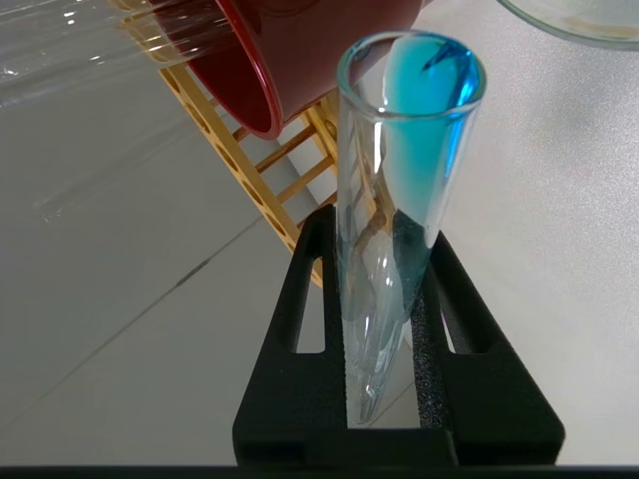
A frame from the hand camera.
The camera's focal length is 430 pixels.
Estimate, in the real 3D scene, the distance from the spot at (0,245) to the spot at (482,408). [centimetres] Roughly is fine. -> That's roughly 49 centimetres.
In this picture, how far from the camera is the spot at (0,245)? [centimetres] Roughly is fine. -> I'd estimate 43 centimetres.
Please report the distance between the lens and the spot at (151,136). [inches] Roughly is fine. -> That's 18 inches.
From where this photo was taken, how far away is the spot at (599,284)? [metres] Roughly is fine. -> 0.21 metres from the camera.
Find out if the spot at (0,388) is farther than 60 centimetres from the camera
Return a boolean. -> false
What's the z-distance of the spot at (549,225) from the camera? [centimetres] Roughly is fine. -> Somewhere near 21 centimetres.
